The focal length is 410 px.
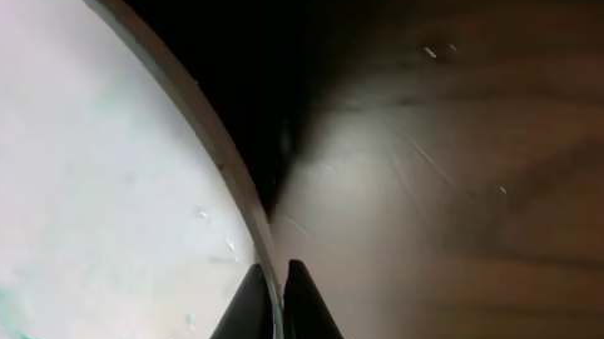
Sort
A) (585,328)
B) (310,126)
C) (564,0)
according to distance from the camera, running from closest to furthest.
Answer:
(564,0), (310,126), (585,328)

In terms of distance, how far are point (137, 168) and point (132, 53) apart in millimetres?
27

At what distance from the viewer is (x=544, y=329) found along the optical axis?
14.4 cm

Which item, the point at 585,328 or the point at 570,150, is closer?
the point at 570,150

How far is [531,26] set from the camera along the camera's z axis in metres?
0.09

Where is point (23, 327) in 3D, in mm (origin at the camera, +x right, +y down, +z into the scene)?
(-93, 53, 131)

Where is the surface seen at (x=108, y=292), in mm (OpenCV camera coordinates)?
(-56, 35, 115)

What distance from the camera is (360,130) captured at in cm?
10.2

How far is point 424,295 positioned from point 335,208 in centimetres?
4.7

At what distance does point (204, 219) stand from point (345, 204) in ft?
0.13

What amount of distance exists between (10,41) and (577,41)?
0.12 meters

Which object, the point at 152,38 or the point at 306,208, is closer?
the point at 152,38

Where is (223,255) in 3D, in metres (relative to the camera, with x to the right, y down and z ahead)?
(-0.020, 0.021, 0.102)

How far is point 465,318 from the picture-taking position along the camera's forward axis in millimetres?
143

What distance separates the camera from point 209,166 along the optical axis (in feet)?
0.30

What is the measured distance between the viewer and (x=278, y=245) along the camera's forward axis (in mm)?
128

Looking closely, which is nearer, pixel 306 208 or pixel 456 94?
pixel 456 94

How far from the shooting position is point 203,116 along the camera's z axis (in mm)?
91

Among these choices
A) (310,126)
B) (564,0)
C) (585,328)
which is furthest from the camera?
(585,328)

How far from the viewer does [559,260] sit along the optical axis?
124 millimetres

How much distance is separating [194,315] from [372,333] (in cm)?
7.1

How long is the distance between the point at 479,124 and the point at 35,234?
121 mm

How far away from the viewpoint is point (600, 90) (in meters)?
0.09
